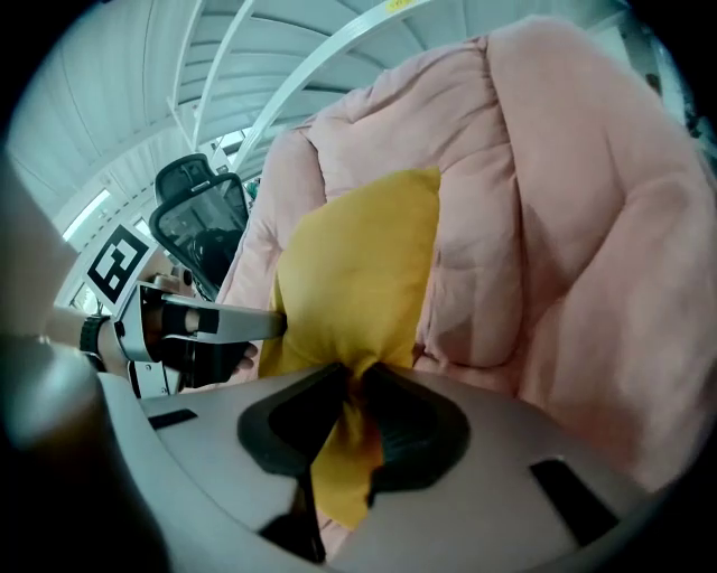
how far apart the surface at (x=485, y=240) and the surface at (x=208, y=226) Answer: approx 97.3 cm
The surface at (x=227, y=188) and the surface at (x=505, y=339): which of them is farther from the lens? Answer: The more distant is the surface at (x=227, y=188).
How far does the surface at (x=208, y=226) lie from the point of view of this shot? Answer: Around 60.4 cm.
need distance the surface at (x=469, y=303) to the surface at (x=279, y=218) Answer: That's roughly 36.7 cm.
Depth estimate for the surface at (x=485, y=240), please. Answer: Maybe 17.9 cm.
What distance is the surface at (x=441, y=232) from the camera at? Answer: Its depth is about 22.0 cm.
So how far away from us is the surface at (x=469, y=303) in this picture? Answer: 19.5 cm or so.
